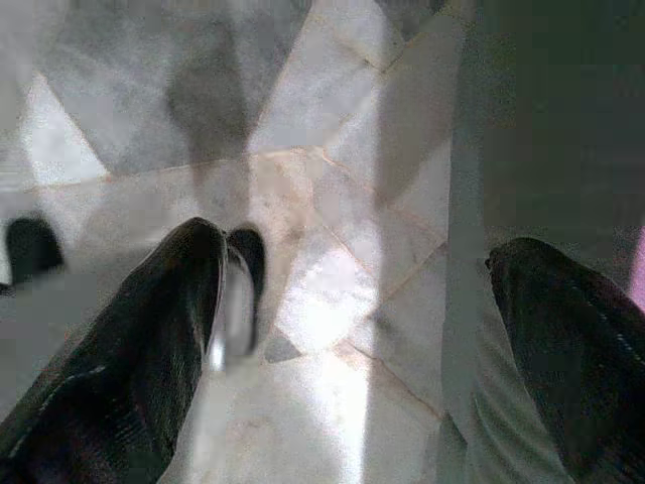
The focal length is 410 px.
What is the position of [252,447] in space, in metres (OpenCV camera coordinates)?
(-0.113, 0.338, 0.654)

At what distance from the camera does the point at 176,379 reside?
2.88 inches

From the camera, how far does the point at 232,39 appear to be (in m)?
0.590

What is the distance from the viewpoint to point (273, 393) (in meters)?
0.649

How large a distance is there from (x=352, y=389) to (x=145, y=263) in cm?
63.2

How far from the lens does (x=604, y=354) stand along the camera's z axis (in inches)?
2.52

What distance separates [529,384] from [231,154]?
1.874 ft

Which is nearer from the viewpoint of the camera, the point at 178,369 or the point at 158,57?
the point at 178,369

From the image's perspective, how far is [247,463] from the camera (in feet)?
2.148

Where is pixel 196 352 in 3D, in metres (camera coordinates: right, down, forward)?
(-0.026, 0.023, 0.082)

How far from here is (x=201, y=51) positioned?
0.589 meters

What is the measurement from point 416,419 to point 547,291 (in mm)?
668

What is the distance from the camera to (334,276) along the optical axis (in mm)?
639

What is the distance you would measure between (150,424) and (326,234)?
0.569 meters

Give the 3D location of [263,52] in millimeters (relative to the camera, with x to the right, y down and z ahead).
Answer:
(-87, -269, 595)

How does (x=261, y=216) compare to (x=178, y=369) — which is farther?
(x=261, y=216)

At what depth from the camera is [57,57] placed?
22.80 inches

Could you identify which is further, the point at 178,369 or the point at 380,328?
the point at 380,328

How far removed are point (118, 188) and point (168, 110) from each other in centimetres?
13.7

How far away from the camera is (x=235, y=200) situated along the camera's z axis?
61.4 centimetres

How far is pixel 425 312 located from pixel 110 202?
1.683 ft
